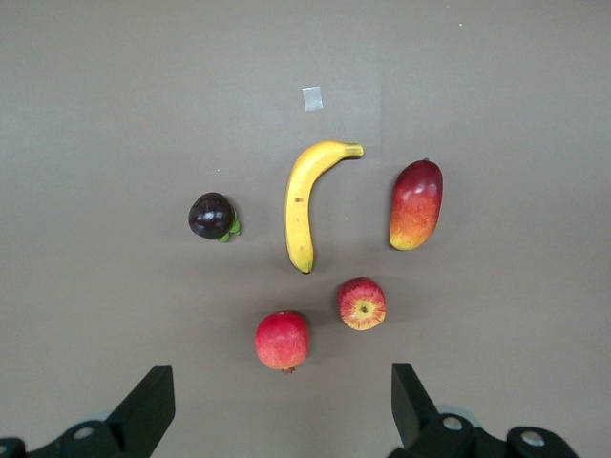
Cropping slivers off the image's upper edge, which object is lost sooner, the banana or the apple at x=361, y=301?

The banana

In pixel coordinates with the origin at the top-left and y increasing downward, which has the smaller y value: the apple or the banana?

The banana

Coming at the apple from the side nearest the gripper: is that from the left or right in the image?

Left

